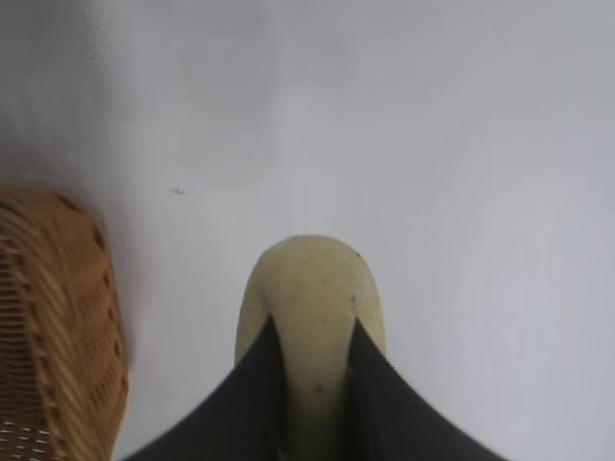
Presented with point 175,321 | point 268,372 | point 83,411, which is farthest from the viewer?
point 175,321

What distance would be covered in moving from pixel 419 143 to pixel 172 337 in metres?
0.174

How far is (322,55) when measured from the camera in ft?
0.753

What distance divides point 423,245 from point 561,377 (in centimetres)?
11.0

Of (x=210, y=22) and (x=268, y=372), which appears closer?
(x=268, y=372)

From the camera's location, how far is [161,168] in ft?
0.824

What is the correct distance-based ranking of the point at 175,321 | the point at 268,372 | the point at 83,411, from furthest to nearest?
1. the point at 175,321
2. the point at 83,411
3. the point at 268,372

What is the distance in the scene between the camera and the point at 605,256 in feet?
0.823

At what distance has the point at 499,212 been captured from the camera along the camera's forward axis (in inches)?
9.70

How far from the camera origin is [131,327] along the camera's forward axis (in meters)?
0.280

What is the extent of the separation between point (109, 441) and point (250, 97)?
0.584 ft

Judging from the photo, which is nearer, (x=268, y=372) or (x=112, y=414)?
(x=268, y=372)

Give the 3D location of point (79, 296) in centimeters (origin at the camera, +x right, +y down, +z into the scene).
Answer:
(-9.8, 3.2, 20.8)

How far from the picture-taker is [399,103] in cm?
23.4

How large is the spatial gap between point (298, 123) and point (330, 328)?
160 mm

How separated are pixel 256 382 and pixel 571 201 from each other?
0.216 m

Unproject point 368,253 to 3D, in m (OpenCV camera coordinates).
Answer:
(0.031, 0.017, 0.257)

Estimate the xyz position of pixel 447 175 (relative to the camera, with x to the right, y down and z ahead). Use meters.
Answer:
(0.069, -0.023, 0.242)

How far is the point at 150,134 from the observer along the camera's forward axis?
9.70 inches

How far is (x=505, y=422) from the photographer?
0.281m

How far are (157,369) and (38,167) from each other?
0.130 metres

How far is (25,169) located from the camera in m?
0.257
